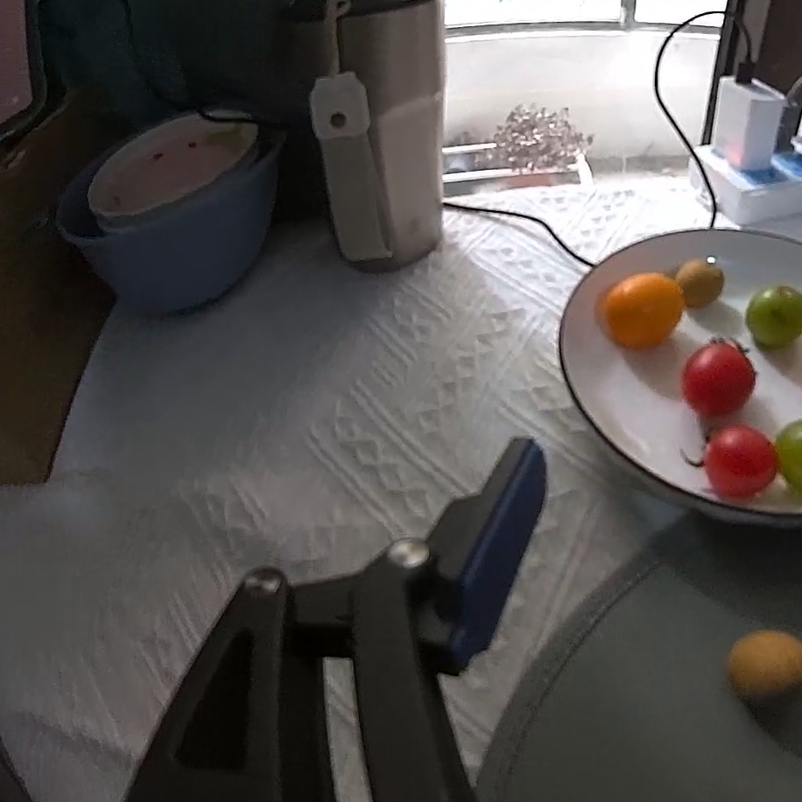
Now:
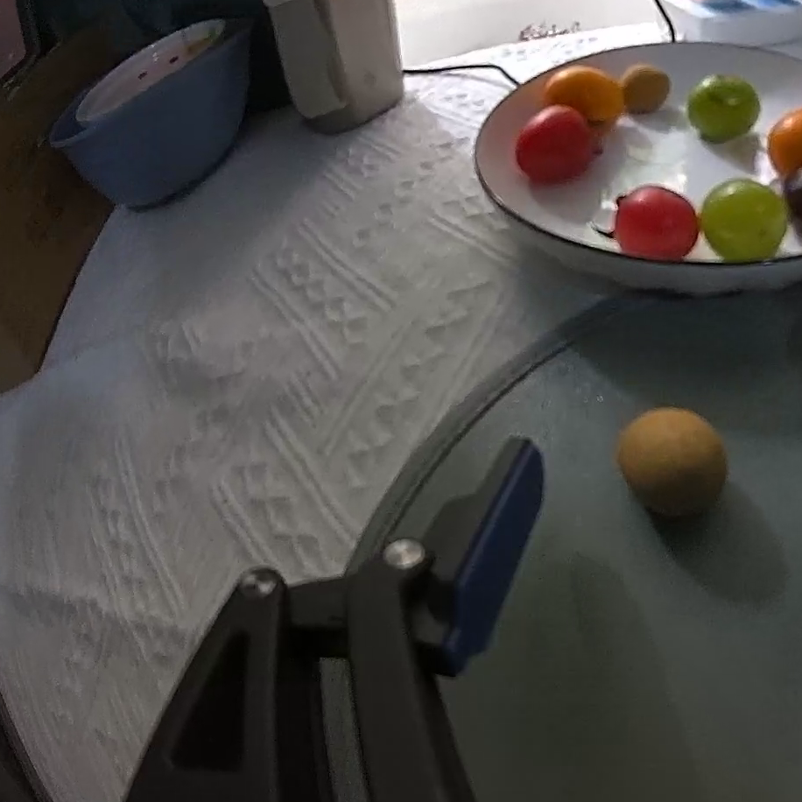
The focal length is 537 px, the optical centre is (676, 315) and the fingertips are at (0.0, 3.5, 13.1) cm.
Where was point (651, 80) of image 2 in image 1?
[709, 280]
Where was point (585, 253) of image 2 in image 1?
[679, 492]
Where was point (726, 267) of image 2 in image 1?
[801, 507]
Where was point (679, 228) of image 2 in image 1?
[762, 469]
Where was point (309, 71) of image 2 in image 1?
[357, 215]
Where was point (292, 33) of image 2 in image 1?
[343, 170]
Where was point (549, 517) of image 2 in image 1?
[665, 715]
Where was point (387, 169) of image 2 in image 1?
[441, 335]
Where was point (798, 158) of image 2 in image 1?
out of view
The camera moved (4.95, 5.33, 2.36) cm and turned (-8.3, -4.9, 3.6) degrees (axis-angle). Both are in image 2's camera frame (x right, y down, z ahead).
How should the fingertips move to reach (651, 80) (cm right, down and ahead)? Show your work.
Same point in image 1: (709, 280)
Lens distortion: too large to triangulate
Depth by eye ≈ 24.2 cm
Right of the camera ≈ -1.2 cm
Down from the camera ≈ -11.3 cm
Offset = (right, down, depth) − fingertips = (-1.2, -11.3, 24.2) − (0.0, 3.5, 13.1) = (-1.2, -14.8, 11.1) cm
Between the fingers? no
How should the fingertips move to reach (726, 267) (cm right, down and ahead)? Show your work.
Same point in image 1: (801, 507)
Lens distortion: too large to triangulate
Depth by eye ≈ 14.8 cm
Right of the camera = (x − centre x) × depth ÷ focal length = (726 − 676) × 14.8 ÷ 537 = 1.4 cm
Down from the camera = (y − centre y) × depth ÷ focal length = (267 − 315) × 14.8 ÷ 537 = -1.3 cm
Offset = (right, down, depth) − fingertips = (1.4, -1.3, 14.8) − (0.0, 3.5, 13.1) = (1.4, -4.8, 1.7) cm
Between the fingers? no
